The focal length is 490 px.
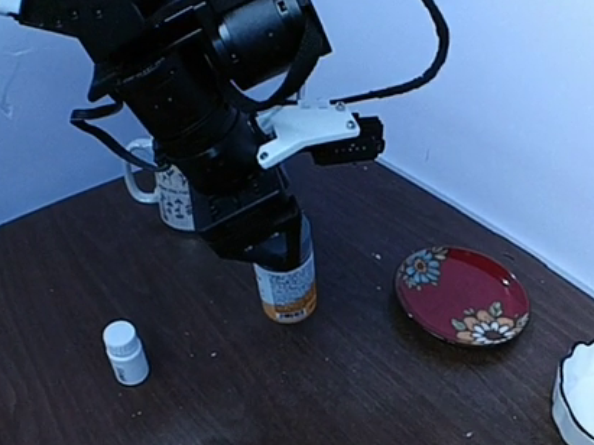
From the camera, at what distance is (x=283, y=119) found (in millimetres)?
336

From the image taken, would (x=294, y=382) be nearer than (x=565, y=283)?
Yes

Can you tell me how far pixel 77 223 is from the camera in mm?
616

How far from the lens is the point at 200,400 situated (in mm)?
414

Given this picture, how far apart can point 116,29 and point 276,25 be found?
8.6 cm

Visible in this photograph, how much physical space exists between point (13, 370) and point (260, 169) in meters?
0.330

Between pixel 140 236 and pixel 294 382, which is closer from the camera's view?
pixel 294 382

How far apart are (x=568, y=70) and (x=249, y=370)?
0.499 metres

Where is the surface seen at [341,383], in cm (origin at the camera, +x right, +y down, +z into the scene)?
(4.1, 14.9, 43.6)

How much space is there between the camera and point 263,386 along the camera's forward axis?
431mm

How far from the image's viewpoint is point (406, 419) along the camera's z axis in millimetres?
406

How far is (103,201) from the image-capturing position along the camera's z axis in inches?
25.94

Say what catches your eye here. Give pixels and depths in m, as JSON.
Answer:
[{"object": "pill bottle", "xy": [288, 289], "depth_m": 0.412}]

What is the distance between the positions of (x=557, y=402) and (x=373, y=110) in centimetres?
54.6

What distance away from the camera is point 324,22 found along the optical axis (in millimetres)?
808

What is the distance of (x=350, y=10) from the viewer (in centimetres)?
75.5

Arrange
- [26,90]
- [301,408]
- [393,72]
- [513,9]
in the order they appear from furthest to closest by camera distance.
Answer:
[393,72] > [26,90] > [513,9] > [301,408]

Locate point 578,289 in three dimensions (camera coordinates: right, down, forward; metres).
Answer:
(0.363, 0.082, 0.556)
